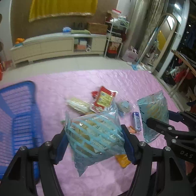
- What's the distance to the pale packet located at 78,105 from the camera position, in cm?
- 32.1 cm
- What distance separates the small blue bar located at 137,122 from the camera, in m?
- 0.322 m
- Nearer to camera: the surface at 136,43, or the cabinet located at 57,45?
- the cabinet located at 57,45
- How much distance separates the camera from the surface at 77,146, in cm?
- 9.1 cm
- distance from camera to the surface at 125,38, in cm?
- 142.4 cm
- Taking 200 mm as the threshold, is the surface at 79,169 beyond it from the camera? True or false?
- false
